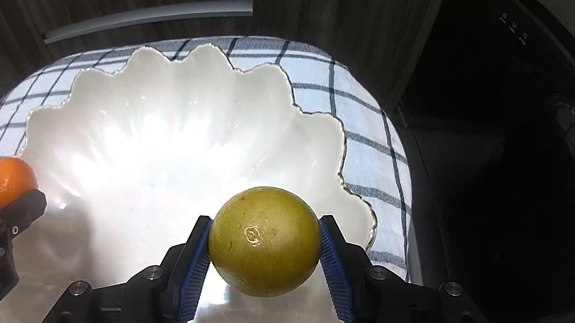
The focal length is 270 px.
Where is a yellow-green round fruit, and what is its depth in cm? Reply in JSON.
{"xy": [265, 238], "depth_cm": 8.9}
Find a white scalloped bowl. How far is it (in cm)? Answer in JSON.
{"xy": [147, 148], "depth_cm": 22.4}
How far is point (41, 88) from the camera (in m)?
0.282
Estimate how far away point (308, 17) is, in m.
0.524
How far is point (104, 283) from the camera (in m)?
0.157
